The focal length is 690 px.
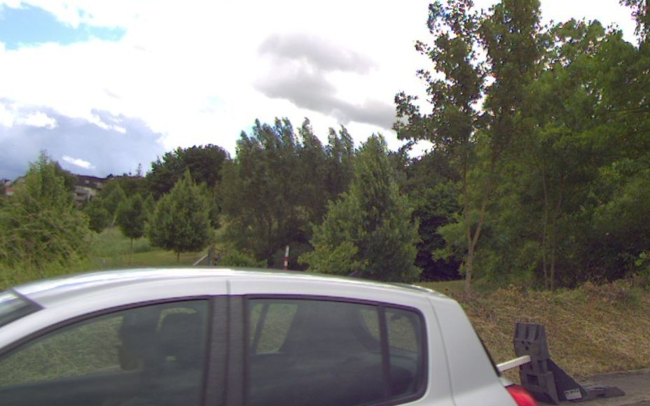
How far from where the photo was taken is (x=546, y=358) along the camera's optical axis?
292cm

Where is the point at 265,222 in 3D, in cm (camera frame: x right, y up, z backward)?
(-548, -185, -6591)

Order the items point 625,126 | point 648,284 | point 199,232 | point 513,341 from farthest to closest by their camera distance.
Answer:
point 199,232 → point 625,126 → point 648,284 → point 513,341

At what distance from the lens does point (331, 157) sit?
64.5 metres

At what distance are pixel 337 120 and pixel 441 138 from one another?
196 feet

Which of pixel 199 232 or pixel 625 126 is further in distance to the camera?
pixel 199 232

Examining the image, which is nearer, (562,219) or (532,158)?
(532,158)

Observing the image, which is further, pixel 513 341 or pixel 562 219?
pixel 562 219

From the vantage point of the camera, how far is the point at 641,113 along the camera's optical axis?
1760 cm

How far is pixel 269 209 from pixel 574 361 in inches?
2379

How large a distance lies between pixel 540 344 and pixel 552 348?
10 cm

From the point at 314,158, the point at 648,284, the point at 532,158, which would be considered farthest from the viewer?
the point at 314,158

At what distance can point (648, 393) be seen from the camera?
23.4 ft

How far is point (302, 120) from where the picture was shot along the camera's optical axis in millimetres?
67721

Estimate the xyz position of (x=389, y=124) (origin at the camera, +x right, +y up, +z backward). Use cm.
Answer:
(119, 136, -1252)

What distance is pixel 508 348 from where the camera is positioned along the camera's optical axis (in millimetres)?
3215

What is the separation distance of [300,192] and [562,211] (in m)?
46.7

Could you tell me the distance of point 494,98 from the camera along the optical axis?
10525 millimetres

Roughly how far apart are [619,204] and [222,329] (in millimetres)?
20513

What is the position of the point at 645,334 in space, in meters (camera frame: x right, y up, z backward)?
(4.90, -1.93, -10.02)

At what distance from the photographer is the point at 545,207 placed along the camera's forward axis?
20631 millimetres

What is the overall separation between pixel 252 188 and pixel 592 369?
215 ft

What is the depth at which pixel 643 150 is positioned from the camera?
15178 millimetres
